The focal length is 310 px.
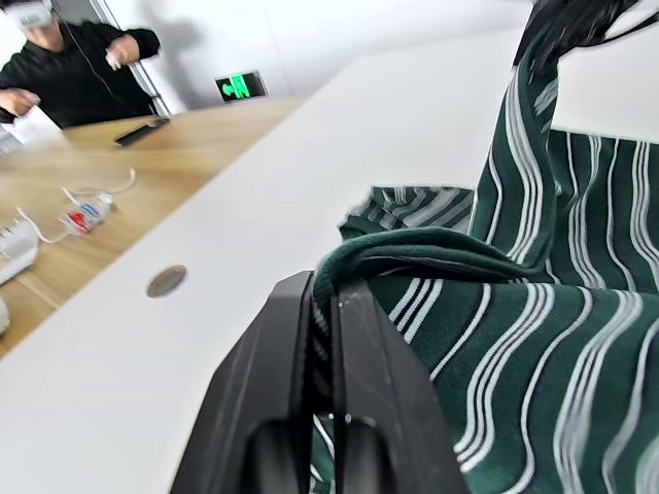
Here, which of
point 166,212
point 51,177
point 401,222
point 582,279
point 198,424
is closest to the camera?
point 198,424

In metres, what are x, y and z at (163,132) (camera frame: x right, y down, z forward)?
(-0.443, -0.347, 0.823)

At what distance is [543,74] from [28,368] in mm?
488

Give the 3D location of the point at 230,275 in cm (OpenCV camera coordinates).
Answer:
(-10.6, 1.2, 32.7)

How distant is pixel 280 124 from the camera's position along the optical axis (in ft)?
2.086

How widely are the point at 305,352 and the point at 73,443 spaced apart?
281mm

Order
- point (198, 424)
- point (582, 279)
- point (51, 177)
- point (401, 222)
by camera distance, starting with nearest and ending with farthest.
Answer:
1. point (198, 424)
2. point (582, 279)
3. point (401, 222)
4. point (51, 177)

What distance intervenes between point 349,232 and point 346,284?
0.757 feet

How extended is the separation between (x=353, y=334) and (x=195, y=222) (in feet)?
1.381

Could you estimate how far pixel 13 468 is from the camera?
229mm

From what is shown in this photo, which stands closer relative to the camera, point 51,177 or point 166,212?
point 166,212

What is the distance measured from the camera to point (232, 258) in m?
0.347

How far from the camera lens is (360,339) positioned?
0.206 feet

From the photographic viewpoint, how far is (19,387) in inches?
11.43

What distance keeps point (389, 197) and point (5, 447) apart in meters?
0.398

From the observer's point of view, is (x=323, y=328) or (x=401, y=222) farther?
(x=401, y=222)

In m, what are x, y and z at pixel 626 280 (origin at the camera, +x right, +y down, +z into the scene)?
(0.177, 0.010, 0.186)

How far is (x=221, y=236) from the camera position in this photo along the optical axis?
38.8cm

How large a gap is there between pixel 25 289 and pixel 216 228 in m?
0.279

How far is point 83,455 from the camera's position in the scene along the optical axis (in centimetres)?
22.4

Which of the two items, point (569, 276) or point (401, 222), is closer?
point (569, 276)

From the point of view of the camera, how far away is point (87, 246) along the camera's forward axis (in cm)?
46.4

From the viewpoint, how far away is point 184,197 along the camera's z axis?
50.2cm
